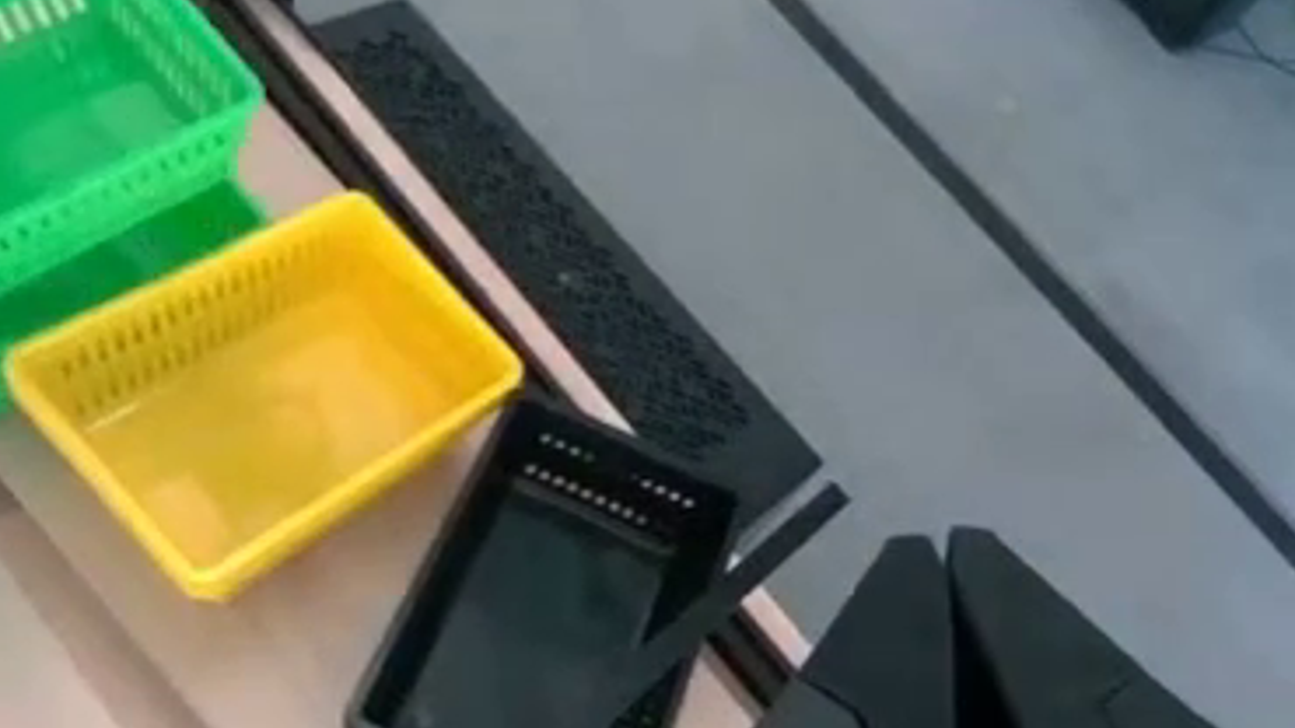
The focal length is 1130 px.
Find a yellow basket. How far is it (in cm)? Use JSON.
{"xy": [264, 383], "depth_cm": 49.8}
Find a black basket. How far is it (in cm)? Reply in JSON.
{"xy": [575, 558], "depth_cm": 51.9}
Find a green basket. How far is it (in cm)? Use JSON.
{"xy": [33, 99], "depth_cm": 47.2}
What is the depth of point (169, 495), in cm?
45.8
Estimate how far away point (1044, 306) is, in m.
2.132
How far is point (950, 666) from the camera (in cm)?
8.3
